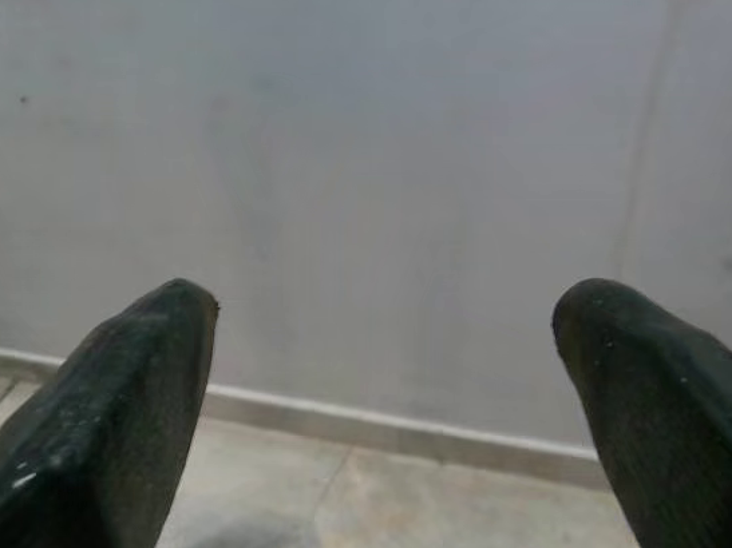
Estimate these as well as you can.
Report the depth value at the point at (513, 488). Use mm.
about 946 mm

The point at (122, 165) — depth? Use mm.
about 839 mm

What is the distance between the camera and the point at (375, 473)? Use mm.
about 981 mm

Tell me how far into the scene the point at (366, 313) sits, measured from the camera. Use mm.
about 862 mm

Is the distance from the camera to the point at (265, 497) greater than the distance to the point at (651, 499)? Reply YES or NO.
YES

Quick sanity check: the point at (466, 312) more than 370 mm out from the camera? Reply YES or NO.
YES

